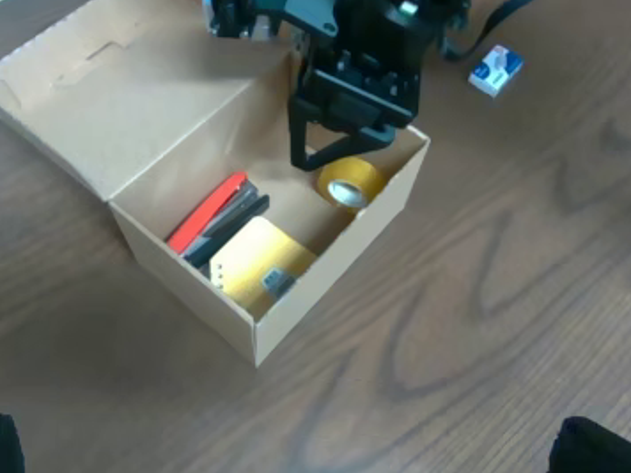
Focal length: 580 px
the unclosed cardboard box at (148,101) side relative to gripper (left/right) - left
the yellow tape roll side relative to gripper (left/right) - right
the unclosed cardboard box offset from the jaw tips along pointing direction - 36.8 cm
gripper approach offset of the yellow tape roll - 36.6 cm
